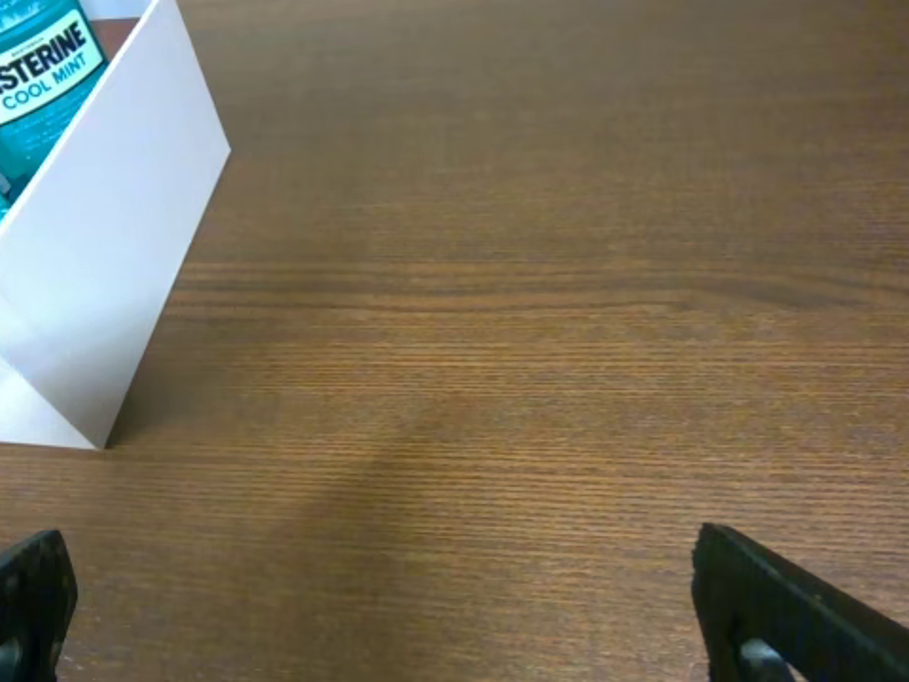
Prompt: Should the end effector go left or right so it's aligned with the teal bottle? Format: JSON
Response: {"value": "left"}

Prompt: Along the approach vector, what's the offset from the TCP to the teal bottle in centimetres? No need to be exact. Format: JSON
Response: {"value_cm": 20}

